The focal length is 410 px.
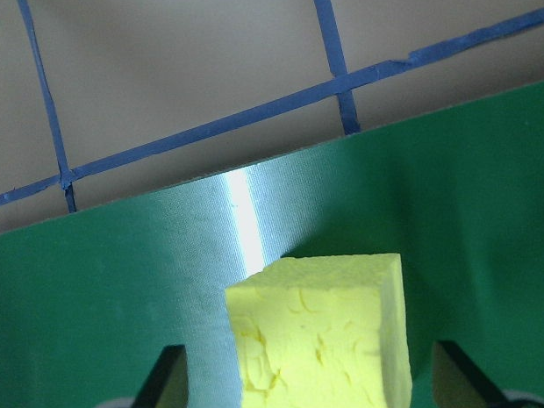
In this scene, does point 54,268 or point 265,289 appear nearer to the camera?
point 265,289

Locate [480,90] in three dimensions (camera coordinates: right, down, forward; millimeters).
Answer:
(119, -65, 229)

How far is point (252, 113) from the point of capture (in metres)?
0.281

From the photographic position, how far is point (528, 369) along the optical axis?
168mm

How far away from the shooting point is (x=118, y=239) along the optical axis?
24.5 cm

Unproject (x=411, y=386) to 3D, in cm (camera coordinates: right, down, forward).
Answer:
(6.3, 8.3, 18.3)

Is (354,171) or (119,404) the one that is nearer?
(354,171)

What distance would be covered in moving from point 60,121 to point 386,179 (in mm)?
291

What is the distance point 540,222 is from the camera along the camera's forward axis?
16.4cm

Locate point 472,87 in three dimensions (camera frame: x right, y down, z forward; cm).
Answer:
(11.5, -6.7, 23.0)

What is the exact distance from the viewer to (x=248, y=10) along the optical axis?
27.5 cm

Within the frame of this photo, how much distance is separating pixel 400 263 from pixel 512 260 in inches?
1.80

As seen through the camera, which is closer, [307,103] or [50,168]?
[307,103]

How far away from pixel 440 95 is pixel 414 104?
1.5cm

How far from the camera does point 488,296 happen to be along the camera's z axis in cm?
17.3

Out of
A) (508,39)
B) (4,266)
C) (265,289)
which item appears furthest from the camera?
(4,266)

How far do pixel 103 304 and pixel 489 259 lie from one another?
218 millimetres

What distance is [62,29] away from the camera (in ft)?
1.109

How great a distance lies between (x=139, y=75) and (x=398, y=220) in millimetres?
232

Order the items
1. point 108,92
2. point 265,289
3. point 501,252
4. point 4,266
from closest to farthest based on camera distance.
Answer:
point 265,289
point 501,252
point 4,266
point 108,92

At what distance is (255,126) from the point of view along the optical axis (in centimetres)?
28.2

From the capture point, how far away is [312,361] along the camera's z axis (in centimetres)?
13.9

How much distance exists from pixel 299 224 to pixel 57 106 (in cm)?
26.3
